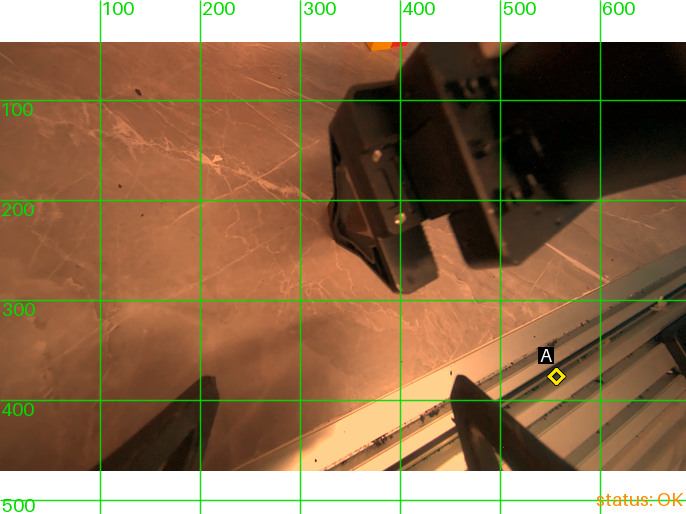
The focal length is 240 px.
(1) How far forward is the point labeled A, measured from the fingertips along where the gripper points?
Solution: 8.2 centimeters.
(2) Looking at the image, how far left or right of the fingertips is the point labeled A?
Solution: Right by 20.0 centimeters.
